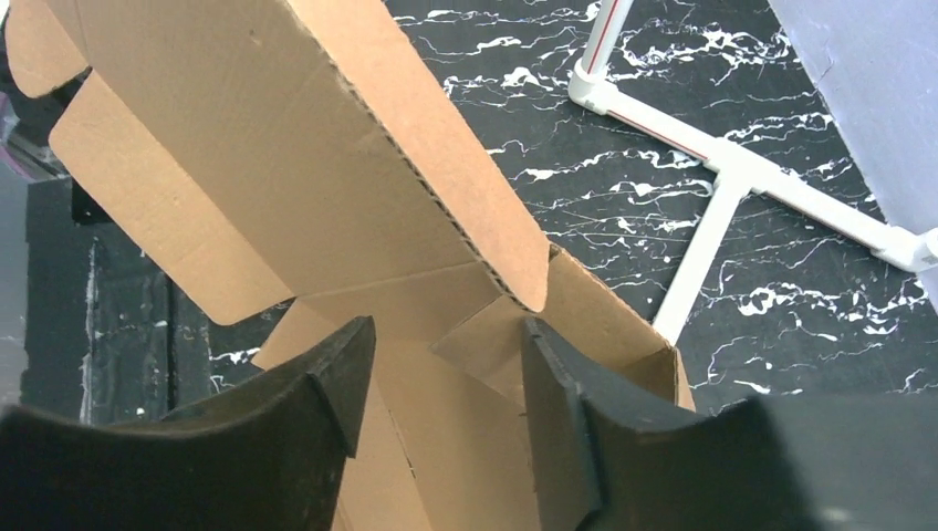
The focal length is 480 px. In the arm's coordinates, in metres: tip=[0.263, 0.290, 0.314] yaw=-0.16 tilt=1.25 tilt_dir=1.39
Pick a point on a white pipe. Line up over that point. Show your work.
White pipe: at (607, 39)
Going straight down, the gripper lands at: (438, 414)
Offset right in the image ~ 0.153 m
Offset up in the image ~ 0.321 m
Image right, in the arm's axes = (cos(yaw), sin(yaw)) = (cos(-0.16), sin(-0.16)) = (0.987, -0.159)
Image up, in the arm's axes = (-sin(yaw), cos(yaw)) = (0.159, 0.987)
Move = offset right * image right + offset up * image up = 0.153 * (0.987, -0.159) + 0.321 * (0.159, 0.987) = (0.202, 0.293) m
New position = tip + move = (0.263, 0.290) + (0.202, 0.293) = (0.465, 0.583) m
Distance to move = sqrt(0.202**2 + 0.293**2) = 0.356 m
Already lined up (within 0.02 m)? 0.356 >= 0.02, so no
